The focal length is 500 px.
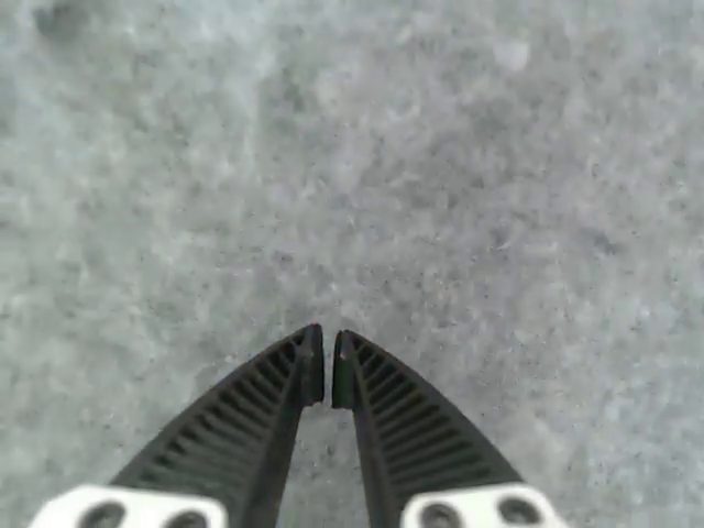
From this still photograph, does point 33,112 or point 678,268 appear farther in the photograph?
point 678,268

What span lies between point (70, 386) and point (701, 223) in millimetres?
187

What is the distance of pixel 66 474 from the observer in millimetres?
124

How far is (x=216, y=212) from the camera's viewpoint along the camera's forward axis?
13.1 cm

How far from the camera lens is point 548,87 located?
0.486ft

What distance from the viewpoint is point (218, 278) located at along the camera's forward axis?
131 mm

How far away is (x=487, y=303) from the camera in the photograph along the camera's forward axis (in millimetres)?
143

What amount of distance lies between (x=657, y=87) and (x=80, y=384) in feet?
0.61

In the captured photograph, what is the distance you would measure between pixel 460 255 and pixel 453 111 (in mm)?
41

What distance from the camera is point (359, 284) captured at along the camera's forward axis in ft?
0.45

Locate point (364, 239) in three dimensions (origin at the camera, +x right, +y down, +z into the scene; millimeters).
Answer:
(5, -5, 138)

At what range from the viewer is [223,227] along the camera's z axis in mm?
131

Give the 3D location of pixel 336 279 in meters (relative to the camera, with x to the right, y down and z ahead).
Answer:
(-0.003, 0.006, 0.136)

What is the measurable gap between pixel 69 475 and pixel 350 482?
0.233ft

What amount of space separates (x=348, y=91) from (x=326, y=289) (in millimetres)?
55

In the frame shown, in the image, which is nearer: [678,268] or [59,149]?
[59,149]

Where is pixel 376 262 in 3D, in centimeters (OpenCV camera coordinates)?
(0.9, 0.1, 13.8)

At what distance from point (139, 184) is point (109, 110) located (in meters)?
0.02

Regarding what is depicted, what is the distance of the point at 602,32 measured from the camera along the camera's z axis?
5.97 inches

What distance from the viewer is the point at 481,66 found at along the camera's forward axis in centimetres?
14.4
